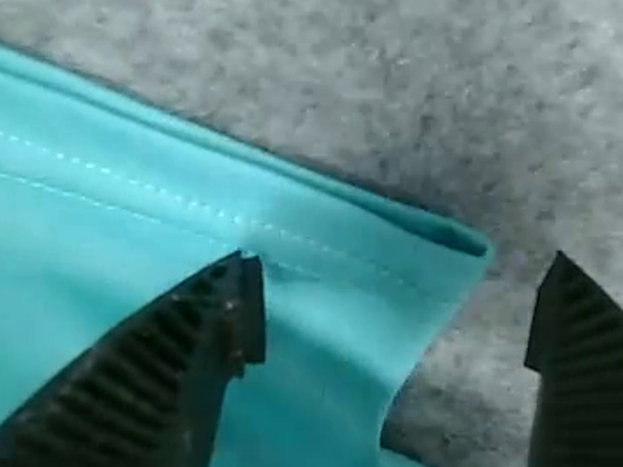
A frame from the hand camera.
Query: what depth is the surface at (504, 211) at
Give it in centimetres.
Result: roughly 11.8 centimetres
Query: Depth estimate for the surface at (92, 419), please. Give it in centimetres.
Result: roughly 9.6 centimetres
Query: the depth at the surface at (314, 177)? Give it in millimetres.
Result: roughly 116 millimetres
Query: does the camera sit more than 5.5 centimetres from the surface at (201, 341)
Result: yes
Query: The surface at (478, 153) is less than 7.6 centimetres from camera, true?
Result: no
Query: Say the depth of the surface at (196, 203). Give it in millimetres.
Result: roughly 120 millimetres
